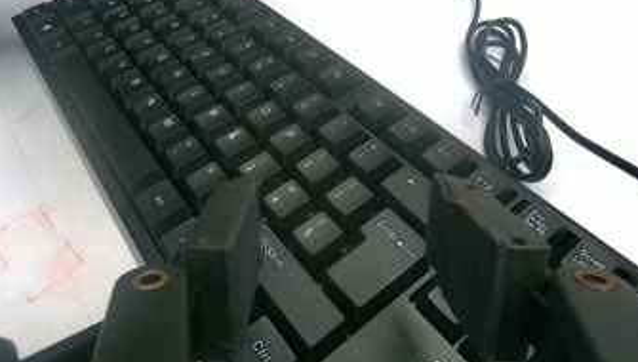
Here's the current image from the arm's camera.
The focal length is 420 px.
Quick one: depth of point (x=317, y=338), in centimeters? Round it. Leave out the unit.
12
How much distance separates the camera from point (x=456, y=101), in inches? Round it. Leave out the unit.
9
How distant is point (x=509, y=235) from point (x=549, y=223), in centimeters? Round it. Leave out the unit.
8
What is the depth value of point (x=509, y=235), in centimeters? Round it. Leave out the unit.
7
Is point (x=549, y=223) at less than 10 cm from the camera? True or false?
false
